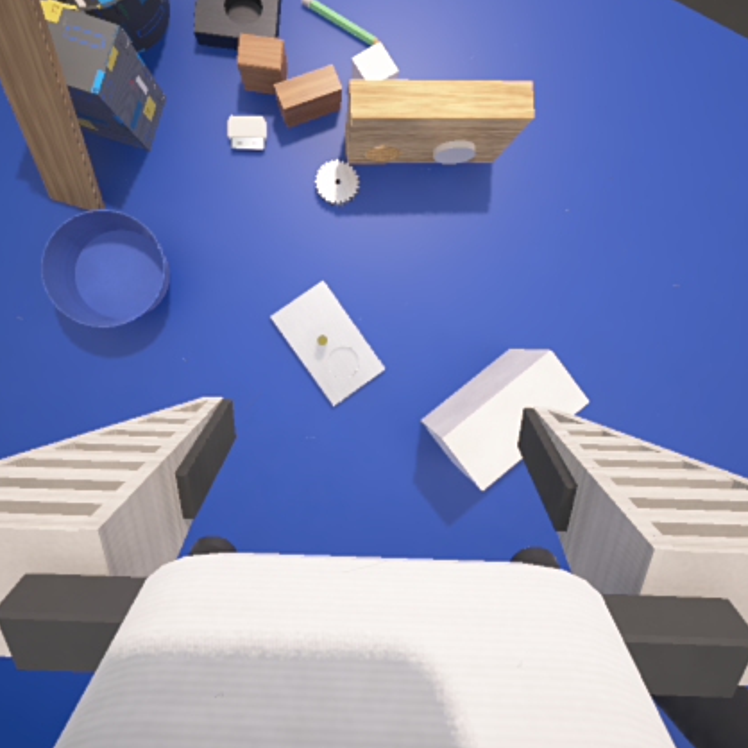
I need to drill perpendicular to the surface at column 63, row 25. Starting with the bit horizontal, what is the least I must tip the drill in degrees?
90°

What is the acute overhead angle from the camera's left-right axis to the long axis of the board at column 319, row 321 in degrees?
55°

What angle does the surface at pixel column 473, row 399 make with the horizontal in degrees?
89°

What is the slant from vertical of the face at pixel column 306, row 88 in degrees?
89°

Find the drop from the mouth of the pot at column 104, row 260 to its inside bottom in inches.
1.4in

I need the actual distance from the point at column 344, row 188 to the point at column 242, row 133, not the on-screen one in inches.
4.5in

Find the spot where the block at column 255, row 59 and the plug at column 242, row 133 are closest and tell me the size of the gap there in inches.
1.1in

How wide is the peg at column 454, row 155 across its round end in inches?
1.6in

